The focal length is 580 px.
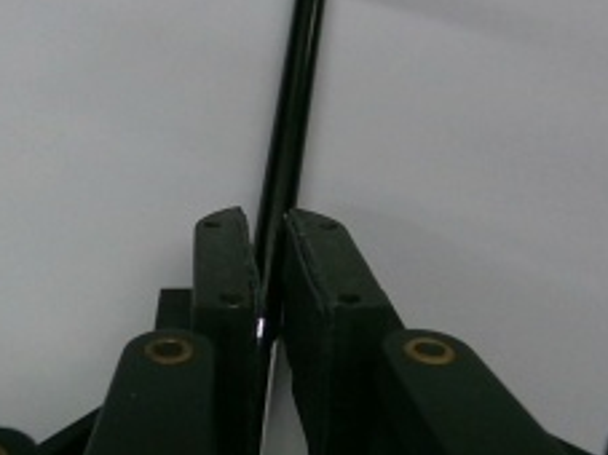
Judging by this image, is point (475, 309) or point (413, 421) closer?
point (413, 421)

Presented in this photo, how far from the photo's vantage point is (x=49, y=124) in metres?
0.121

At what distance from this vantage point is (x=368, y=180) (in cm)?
12.8

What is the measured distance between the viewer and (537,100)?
142 millimetres

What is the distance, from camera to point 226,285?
0.075 m

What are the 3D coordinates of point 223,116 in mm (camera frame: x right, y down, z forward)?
(-18, -25, 128)

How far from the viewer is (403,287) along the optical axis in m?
0.120

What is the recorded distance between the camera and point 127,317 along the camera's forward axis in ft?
0.357

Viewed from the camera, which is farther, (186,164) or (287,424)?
(186,164)

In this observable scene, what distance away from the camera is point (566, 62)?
0.147 m

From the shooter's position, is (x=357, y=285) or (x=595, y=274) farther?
(x=595, y=274)

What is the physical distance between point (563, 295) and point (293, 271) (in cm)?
6.6

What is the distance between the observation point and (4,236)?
0.362ft

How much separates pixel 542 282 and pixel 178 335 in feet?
0.279

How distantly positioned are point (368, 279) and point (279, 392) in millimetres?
27

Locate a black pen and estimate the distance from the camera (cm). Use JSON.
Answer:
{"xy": [293, 103], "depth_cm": 13.0}

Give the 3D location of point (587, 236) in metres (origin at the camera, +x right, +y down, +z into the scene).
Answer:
(0.058, 0.002, 0.131)

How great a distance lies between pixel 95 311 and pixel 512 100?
104 millimetres
